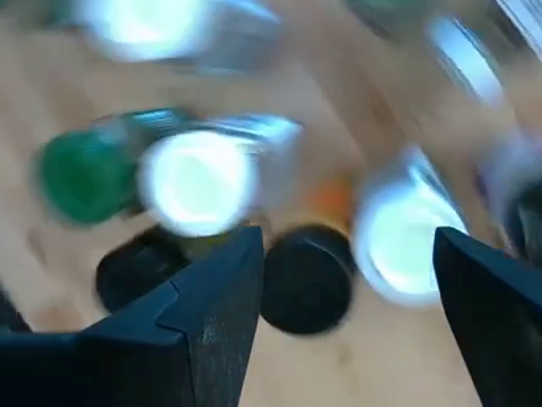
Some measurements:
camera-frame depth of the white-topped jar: 0.17m
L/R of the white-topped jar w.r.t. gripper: Right
